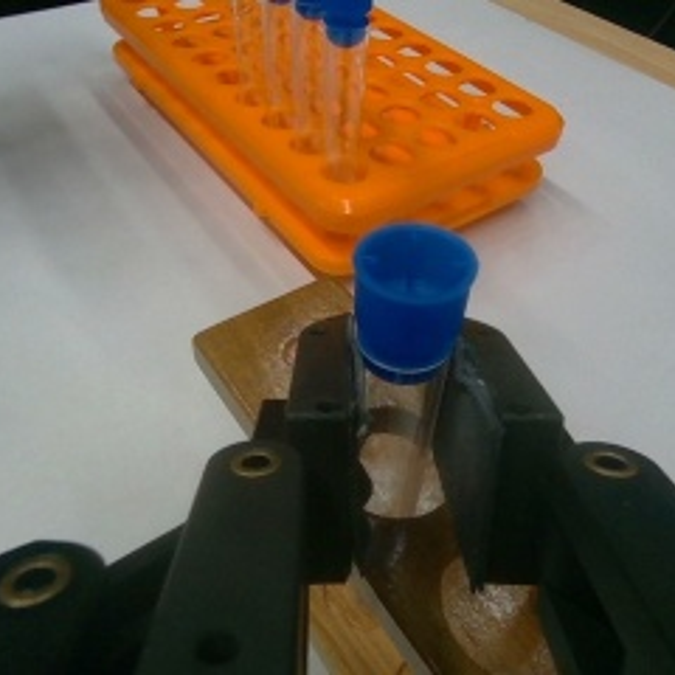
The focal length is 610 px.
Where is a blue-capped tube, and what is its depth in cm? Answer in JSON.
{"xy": [414, 260], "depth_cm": 8.0}
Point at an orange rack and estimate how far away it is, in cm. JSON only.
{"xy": [459, 130], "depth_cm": 25.0}
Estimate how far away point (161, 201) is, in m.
0.294
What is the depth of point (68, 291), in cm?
25.3
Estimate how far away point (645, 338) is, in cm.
24.1
